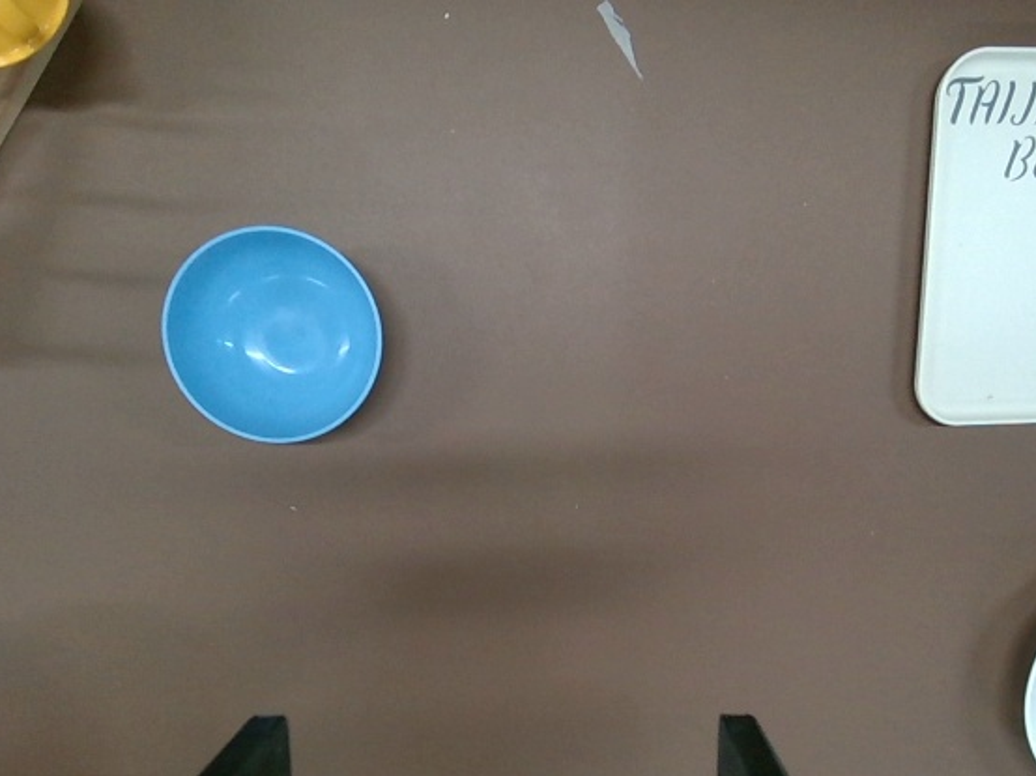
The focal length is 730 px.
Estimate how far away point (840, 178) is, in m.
0.51
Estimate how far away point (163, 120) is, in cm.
46.9
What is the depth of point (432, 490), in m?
0.53
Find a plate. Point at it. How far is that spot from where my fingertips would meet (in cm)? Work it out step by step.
Where the fingertips would meet: at (506, 731), depth ≈ 16.4 cm
Plate: at (1035, 229), depth ≈ 52.5 cm
Forward = object depth - fingertip depth = 52.5 - 16.4 = 36.1 cm
Right of the fingertips ≈ 36.4 cm
Down from the fingertips ≈ -22.9 cm
Total distance = √(forward² + right² + down²) = √(36.1² + 36.4² + (-22.9)²) = 56.1 cm
